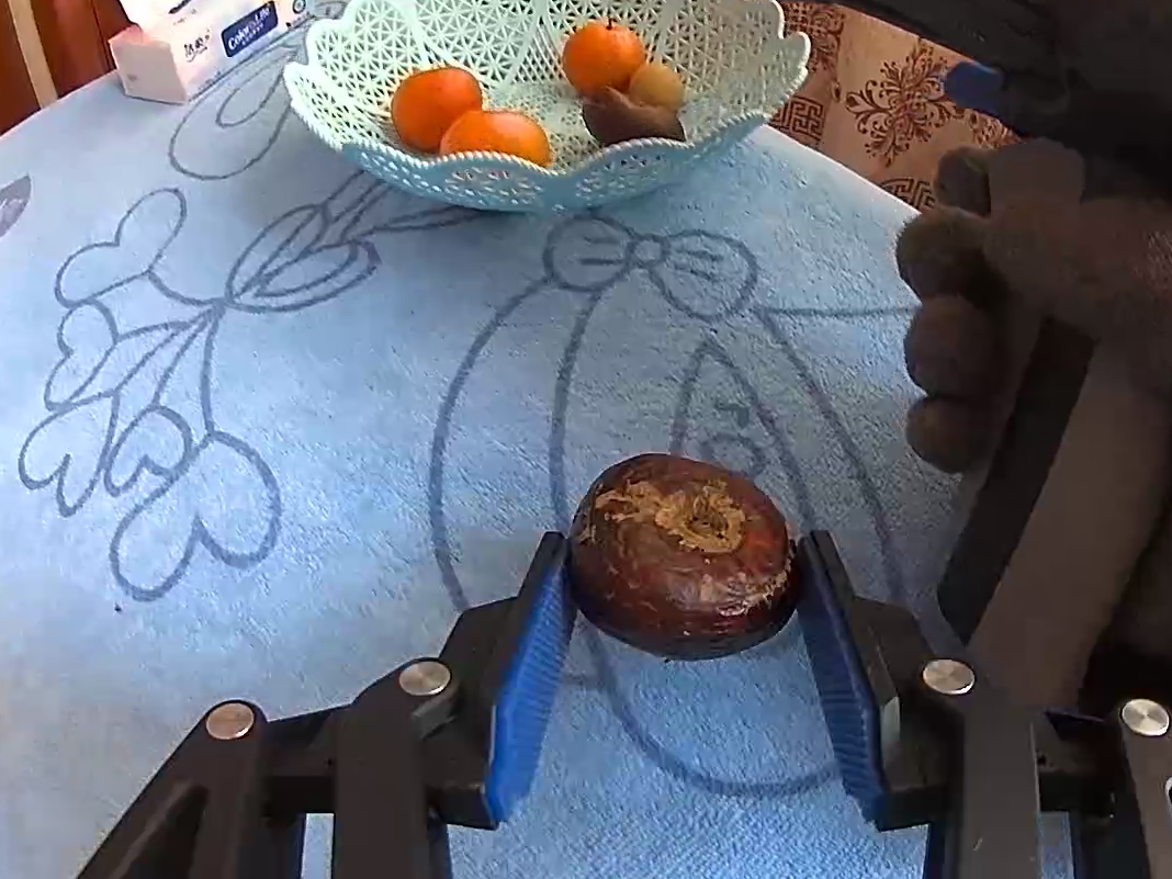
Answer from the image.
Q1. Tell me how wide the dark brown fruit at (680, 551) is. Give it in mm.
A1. Somewhere near 39 mm.

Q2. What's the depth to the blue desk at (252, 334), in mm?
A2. 198 mm.

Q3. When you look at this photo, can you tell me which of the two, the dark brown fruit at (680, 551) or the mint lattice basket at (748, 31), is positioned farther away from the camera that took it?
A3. It's the mint lattice basket.

